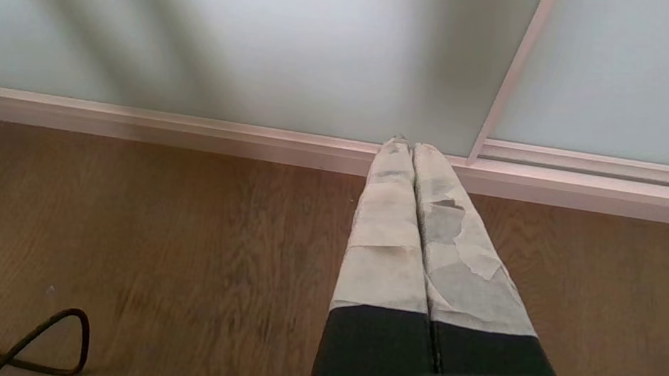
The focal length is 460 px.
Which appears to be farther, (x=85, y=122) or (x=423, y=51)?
(x=85, y=122)

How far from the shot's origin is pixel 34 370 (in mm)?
650

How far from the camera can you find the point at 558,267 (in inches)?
26.74

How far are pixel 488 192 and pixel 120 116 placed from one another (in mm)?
608

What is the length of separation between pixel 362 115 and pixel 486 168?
217 mm

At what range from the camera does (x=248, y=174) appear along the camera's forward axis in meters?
0.754

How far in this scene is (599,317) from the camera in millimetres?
641

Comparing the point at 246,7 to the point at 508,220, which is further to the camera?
the point at 508,220

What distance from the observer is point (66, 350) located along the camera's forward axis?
66.2 cm

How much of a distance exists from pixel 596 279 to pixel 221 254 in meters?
0.570

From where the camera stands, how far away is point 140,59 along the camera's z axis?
0.630m

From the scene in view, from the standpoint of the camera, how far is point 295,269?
68.9 centimetres

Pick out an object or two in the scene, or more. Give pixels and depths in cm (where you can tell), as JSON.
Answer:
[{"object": "black cable", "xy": [9, 358]}, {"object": "wooden floor", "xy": [194, 242], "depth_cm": 71.4}]

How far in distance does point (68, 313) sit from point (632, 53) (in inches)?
31.45

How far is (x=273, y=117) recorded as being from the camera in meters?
0.689

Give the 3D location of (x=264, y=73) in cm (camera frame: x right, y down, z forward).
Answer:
(-9.1, -15.1, 60.3)

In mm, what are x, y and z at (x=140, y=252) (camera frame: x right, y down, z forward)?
(-291, 98, 711)
